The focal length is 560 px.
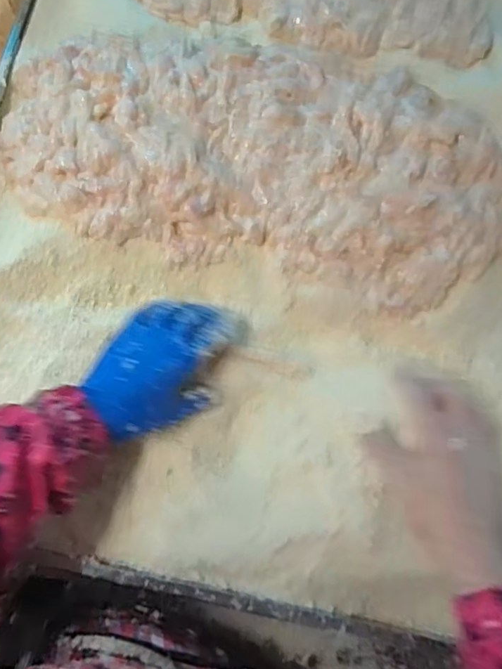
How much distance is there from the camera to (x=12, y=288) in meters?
0.504

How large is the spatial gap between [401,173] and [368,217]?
0.189 ft

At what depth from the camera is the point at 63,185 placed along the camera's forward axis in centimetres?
50.1

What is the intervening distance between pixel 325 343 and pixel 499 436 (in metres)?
0.158

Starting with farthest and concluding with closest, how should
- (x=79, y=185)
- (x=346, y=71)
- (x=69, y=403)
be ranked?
(x=346, y=71) → (x=79, y=185) → (x=69, y=403)

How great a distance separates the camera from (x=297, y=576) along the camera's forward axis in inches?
18.88

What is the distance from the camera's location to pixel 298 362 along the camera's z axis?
545 millimetres

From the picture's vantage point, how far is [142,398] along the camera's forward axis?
0.461m

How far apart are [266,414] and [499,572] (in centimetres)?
19.4

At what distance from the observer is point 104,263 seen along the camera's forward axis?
1.705ft

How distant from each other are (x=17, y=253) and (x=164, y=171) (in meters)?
0.163

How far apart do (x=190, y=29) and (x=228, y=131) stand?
0.168 m

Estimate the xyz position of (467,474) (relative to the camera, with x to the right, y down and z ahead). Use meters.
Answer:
(0.159, 0.099, 0.503)

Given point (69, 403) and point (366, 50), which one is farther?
point (366, 50)

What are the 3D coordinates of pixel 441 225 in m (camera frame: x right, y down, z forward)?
(0.172, -0.107, 0.551)

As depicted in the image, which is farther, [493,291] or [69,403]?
[493,291]

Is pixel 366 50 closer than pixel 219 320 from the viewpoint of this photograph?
No

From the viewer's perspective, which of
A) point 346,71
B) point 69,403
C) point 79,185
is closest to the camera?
point 69,403

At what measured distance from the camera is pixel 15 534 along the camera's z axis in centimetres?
37.3

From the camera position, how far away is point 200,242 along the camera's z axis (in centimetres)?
52.3

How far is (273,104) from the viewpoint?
533mm

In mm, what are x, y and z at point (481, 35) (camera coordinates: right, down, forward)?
(262, -346, 644)

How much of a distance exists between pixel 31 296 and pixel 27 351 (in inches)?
2.03
